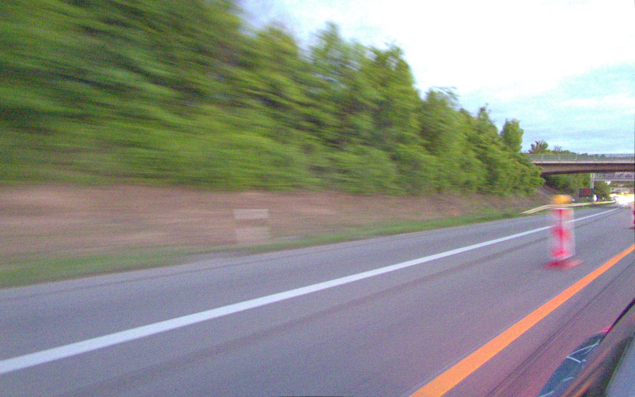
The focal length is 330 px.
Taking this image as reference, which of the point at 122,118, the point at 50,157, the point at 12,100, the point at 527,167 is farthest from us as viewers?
the point at 527,167

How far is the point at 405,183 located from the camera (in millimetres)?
22112

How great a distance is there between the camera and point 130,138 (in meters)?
11.7

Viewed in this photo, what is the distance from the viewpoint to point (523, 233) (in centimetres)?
1313

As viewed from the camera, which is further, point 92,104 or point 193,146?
point 193,146

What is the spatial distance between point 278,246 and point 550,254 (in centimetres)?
705

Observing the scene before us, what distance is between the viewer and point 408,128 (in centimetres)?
2294

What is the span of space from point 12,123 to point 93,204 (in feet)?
11.2

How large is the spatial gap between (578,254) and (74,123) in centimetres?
1589

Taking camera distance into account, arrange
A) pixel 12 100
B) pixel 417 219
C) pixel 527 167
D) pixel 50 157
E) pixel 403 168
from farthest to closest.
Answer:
pixel 527 167
pixel 403 168
pixel 417 219
pixel 50 157
pixel 12 100

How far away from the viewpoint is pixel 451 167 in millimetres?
26616

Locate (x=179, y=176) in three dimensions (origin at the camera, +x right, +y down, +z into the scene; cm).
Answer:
(-493, -66, 1208)

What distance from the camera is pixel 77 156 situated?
10.8 metres

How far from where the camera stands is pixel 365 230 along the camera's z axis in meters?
13.8

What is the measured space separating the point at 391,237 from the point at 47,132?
1248cm

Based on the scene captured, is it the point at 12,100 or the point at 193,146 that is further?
the point at 193,146

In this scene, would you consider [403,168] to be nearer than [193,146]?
No

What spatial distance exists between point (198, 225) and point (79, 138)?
5.41m

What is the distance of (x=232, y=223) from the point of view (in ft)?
39.5

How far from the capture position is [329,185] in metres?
18.2

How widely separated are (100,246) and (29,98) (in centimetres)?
529

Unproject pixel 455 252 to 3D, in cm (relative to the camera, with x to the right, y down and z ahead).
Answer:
(381, 148, 881)

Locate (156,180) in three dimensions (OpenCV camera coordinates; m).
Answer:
(-5.89, -0.53, 12.34)
